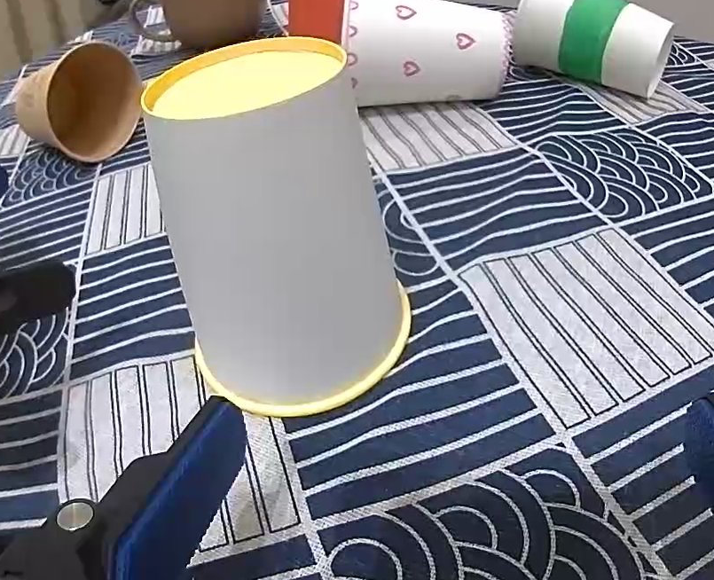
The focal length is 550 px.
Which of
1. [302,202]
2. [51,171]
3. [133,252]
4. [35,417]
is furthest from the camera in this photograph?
[51,171]

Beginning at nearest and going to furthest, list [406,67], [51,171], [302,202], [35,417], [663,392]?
[302,202]
[663,392]
[35,417]
[406,67]
[51,171]

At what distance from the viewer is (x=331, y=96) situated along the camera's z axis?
0.120 meters

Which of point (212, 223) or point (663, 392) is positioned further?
point (663, 392)

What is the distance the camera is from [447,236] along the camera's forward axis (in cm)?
21.5

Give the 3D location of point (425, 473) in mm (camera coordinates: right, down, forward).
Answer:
(17, 50, 143)

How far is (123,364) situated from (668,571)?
18.1 cm

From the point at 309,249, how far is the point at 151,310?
0.099 m

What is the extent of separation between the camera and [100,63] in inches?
11.52

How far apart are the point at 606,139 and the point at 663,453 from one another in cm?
18.9

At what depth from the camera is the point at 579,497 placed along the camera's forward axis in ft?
0.426

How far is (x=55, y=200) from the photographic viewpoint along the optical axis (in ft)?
0.909

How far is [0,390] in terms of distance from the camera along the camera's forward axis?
17.9 centimetres

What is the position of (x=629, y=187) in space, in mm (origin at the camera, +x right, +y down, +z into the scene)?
(125, -47, 227)

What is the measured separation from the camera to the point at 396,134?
0.927ft

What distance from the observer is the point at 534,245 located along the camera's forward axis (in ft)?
0.674

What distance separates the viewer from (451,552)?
125 millimetres

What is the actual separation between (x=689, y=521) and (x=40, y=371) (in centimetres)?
22.2

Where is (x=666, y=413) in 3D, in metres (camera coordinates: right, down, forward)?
(0.091, 0.039, 0.142)

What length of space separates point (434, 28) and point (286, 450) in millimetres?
219

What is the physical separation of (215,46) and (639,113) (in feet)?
1.165

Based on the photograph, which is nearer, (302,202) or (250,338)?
(302,202)

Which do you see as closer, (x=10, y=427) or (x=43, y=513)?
(x=43, y=513)
